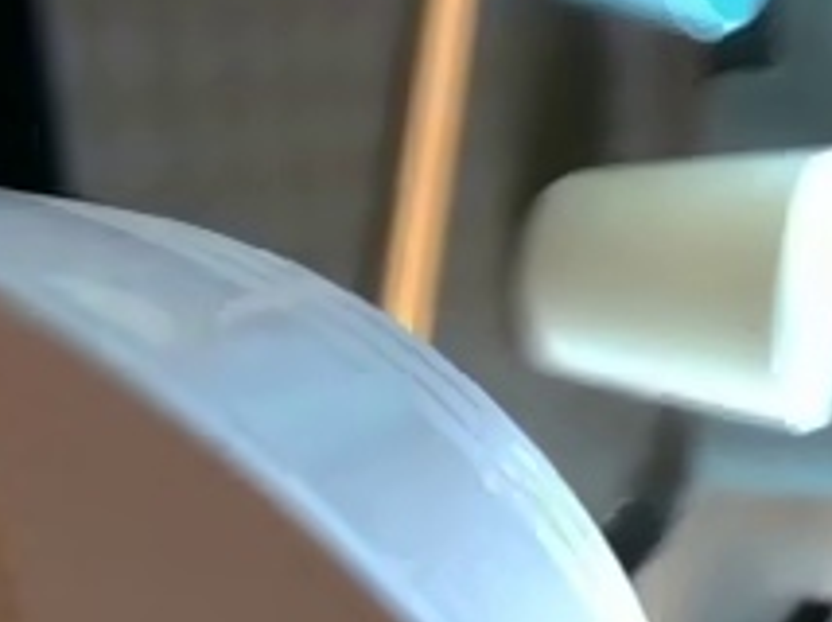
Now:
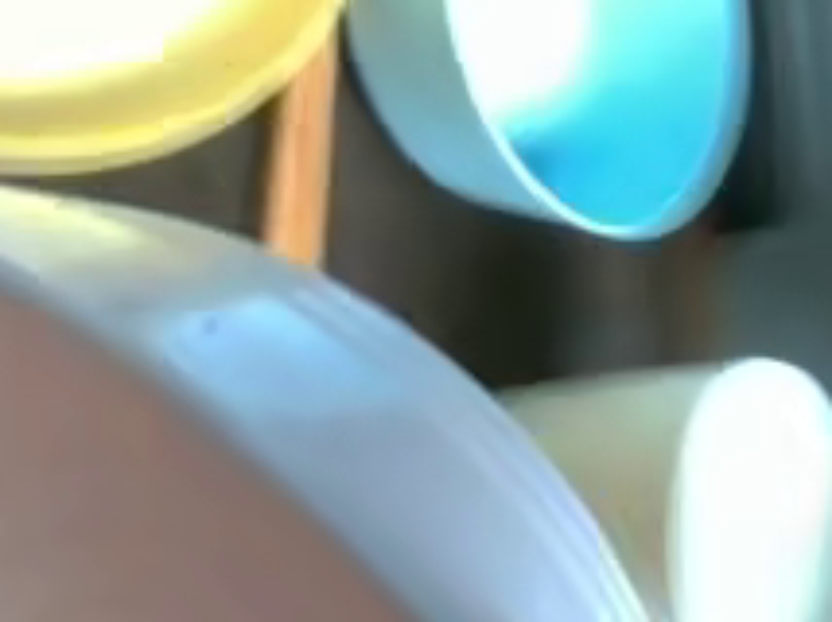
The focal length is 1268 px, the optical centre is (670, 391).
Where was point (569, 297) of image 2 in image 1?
[610, 102]
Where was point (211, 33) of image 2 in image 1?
out of view
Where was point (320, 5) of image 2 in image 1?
out of view
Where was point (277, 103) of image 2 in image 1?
out of view
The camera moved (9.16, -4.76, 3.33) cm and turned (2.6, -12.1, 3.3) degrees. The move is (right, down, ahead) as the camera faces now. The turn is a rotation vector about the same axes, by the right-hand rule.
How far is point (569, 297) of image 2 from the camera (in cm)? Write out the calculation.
Match in image 1: (610, 102)
Lens distortion: small
With the camera's turn undone = (610, 102) rotated by (-2.6, 12.1, -3.3) degrees = (864, 155)
Disparity in x = 864 − 569 = 295 px
Pixels from centre = 864 − 670 = 194 px
Depth = (focal length × move right − pixels from centre × move ahead) ÷ disparity = (1268 × 9.16 − 194 × 3.33) ÷ 295 = (11614.88 − 646.02) ÷ 295 = 10968.86 ÷ 295 = 37.2 cm
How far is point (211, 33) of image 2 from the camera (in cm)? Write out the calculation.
Match in image 1: out of view, so can't triangulate
Estimated depth ≈ 25.2 cm
